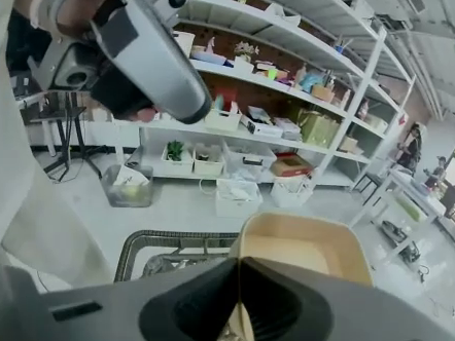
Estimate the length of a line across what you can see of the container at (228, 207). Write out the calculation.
Actual size ≈ 30.8 cm
Edges: (237, 216), (240, 181)
Size in the image = √((240 - 237)² + (216 - 181)²) = 35 px
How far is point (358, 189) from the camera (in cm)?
235.4
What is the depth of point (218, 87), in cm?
114.8
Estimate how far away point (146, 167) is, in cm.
116.2
